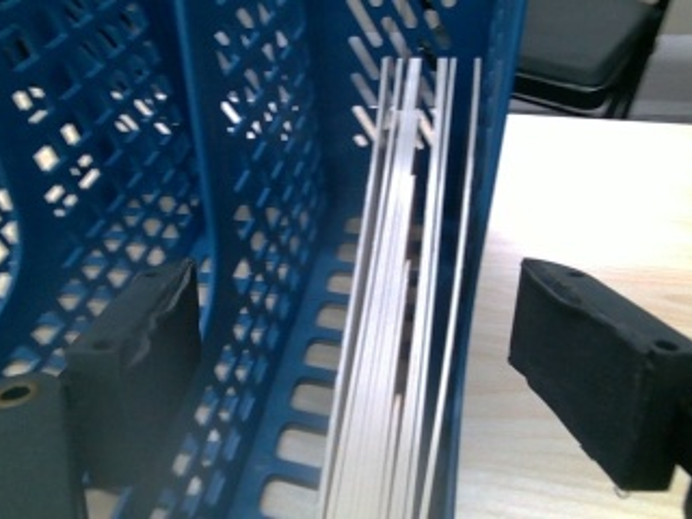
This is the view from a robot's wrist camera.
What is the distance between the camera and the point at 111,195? 8.9 inches
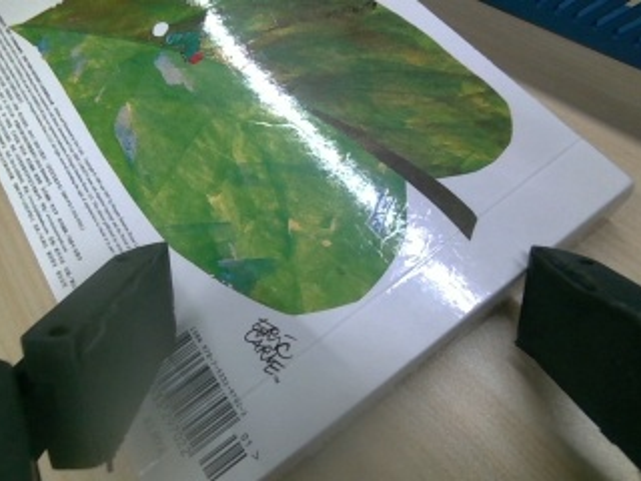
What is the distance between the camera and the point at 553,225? 3.6 inches
